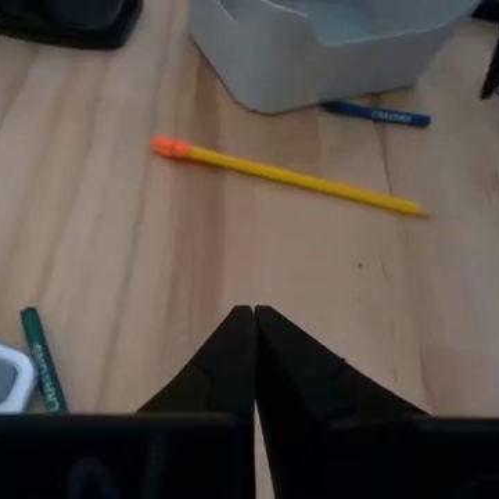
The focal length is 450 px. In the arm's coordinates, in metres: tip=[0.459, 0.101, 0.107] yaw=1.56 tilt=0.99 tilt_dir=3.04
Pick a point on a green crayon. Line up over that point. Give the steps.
Green crayon: pixel (40, 362)
Spot straight below the gripper: (209, 446)
Gap right in the image ≈ -0.077 m
Gap up in the image ≈ 0.029 m
Image right, in the arm's axes = (cos(yaw), sin(yaw)) = (cos(1.56), sin(1.56)) = (0.011, 1.000)
Image up, in the arm's axes = (-sin(yaw), cos(yaw)) = (-1.000, 0.011)
Move = gap right × image right + gap up × image up = -0.077 × (0.011, 1.000) + 0.029 × (-1.000, 0.011) = (-0.030, -0.077) m
Target = tip + move = (0.459, 0.101) + (-0.030, -0.077) = (0.429, 0.024) m
Distance to move = √((-0.030)² + (-0.077)²) = 0.083 m
Lined up already (within 0.02 m)? 0.083 ≥ 0.02, so no
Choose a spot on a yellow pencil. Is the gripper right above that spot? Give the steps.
Yellow pencil: pixel (286, 175)
Spot straight below the gripper: (209, 446)
Gap right in the image ≈ 0.045 m
Gap up in the image ≈ 0.161 m
Image right, in the arm's axes = (cos(yaw), sin(yaw)) = (cos(1.56), sin(1.56)) = (0.011, 1.000)
Image up, in the arm's axes = (-sin(yaw), cos(yaw)) = (-1.000, 0.011)
Move = gap right × image right + gap up × image up = 0.045 × (0.011, 1.000) + 0.161 × (-1.000, 0.011) = (-0.161, 0.047) m
Target = tip + move = (0.459, 0.101) + (-0.161, 0.047) = (0.298, 0.148) m
Distance to move = √((-0.161)² + 0.047²) = 0.168 m
Lined up (within 0.02 m)? 0.168 ≥ 0.02, so no
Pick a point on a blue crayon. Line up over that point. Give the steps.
Blue crayon: pixel (376, 114)
Spot straight below the gripper: (209, 446)
Gap right in the image ≈ 0.121 m
Gap up in the image ≈ 0.236 m
Image right, in the arm's axes = (cos(yaw), sin(yaw)) = (cos(1.56), sin(1.56)) = (0.011, 1.000)
Image up, in the arm's axes = (-sin(yaw), cos(yaw)) = (-1.000, 0.011)
Move = gap right × image right + gap up × image up = 0.121 × (0.011, 1.000) + 0.236 × (-1.000, 0.011) = (-0.235, 0.124) m
Target = tip + move = (0.459, 0.101) + (-0.235, 0.124) = (0.224, 0.225) m
Distance to move = √((-0.235)² + 0.124²) = 0.266 m
Lined up already (within 0.02 m)? 0.266 ≥ 0.02, so no
